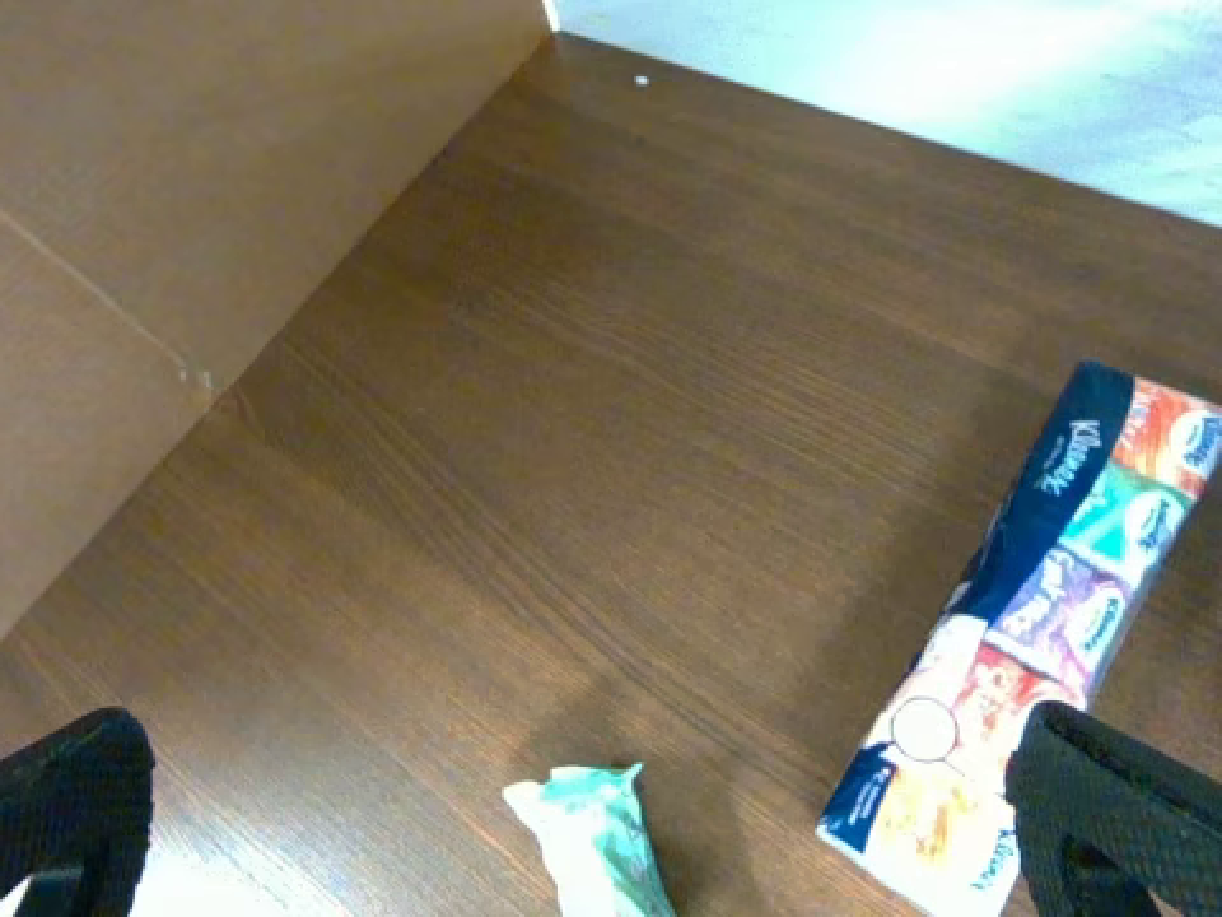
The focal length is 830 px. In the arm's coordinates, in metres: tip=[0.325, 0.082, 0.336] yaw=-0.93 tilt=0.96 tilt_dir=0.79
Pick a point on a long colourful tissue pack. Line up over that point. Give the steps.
Long colourful tissue pack: at (1129, 449)
Spot straight below the gripper: (761, 862)
Offset right in the picture ≈ 0.187 m
Offset up in the picture ≈ 0.172 m
Picture right, in the arm's axes = (cos(yaw), sin(yaw)) = (cos(-0.93), sin(-0.93)) = (0.598, -0.802)
Picture up, in the arm's axes = (-sin(yaw), cos(yaw)) = (0.802, 0.598)
Move = offset right * picture right + offset up * picture up = 0.187 * (0.598, -0.802) + 0.172 * (0.802, 0.598) = (0.250, -0.047) m
Goal = tip + move = (0.325, 0.082) + (0.250, -0.047) = (0.575, 0.035) m
Length of the move = sqrt(0.250^2 + (-0.047)^2) = 0.254 m
Lined up already (within 0.02 m)? 0.254 >= 0.02, so no
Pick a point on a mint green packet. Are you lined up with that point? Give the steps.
Mint green packet: at (579, 811)
Spot straight below the gripper: (761, 862)
Offset right in the picture ≈ -0.077 m
Offset up in the picture ≈ 0.020 m
Picture right, in the arm's axes = (cos(yaw), sin(yaw)) = (cos(-0.93), sin(-0.93)) = (0.598, -0.802)
Picture up, in the arm's axes = (-sin(yaw), cos(yaw)) = (0.802, 0.598)
Move = offset right * picture right + offset up * picture up = -0.077 * (0.598, -0.802) + 0.020 * (0.802, 0.598) = (-0.030, 0.074) m
Goal = tip + move = (0.325, 0.082) + (-0.030, 0.074) = (0.295, 0.156) m
Length of the move = sqrt((-0.030)^2 + 0.074^2) = 0.080 m
Lined up (within 0.02 m)? 0.080 >= 0.02, so no
